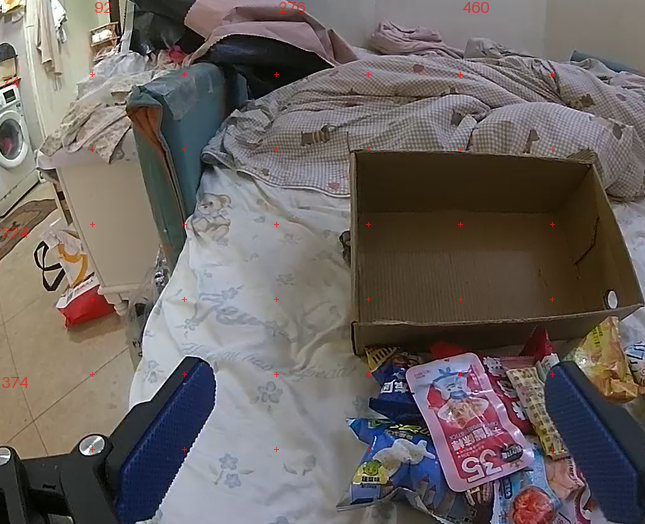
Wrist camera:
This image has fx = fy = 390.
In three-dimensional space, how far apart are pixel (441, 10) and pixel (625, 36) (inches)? 33.9
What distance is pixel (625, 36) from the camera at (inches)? 39.9
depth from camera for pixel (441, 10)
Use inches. 58.5
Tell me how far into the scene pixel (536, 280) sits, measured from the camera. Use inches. 15.7
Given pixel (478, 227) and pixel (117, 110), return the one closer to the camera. pixel (478, 227)
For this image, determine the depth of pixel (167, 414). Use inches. 3.3
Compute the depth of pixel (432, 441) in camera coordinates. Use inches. 9.1
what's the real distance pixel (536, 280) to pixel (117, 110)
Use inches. 34.6
